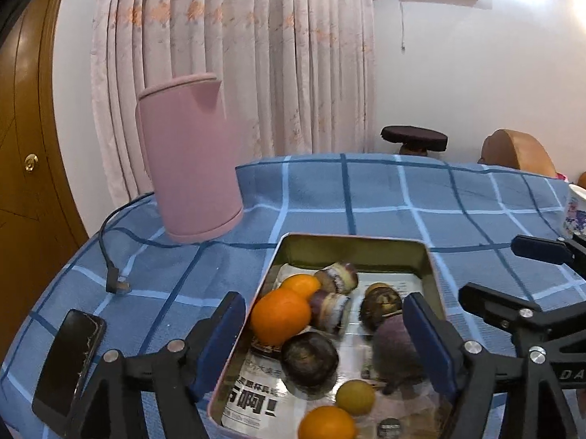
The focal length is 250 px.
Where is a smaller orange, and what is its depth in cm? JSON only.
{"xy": [301, 285], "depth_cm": 21.1}
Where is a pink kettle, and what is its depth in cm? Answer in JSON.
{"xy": [188, 161], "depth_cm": 27.7}
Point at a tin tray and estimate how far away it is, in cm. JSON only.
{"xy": [352, 243], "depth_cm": 25.5}
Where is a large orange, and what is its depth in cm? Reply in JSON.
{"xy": [280, 316], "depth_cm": 16.5}
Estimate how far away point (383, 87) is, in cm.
228.1
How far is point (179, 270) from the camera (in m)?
0.270
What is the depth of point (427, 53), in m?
1.886
